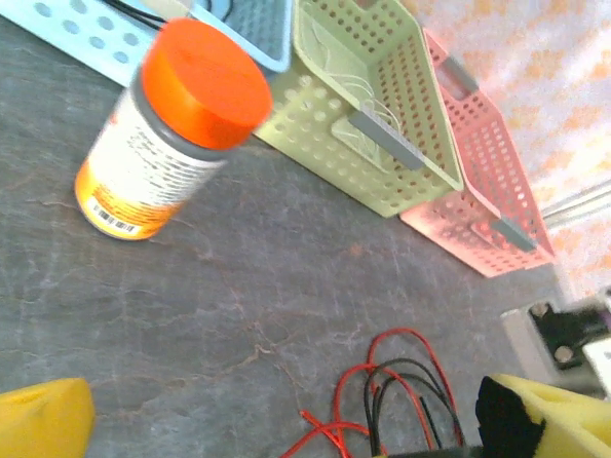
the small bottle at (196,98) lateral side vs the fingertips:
left
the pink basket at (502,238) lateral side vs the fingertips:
right
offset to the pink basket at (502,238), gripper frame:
24.3 cm to the right / 11.3 cm down / 33.9 cm forward
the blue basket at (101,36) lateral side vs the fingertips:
left
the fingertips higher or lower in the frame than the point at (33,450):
higher
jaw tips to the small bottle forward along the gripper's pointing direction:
8.4 cm
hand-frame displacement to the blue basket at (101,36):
10.6 cm to the left / 8.1 cm up / 19.0 cm forward
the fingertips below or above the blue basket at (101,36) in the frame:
below
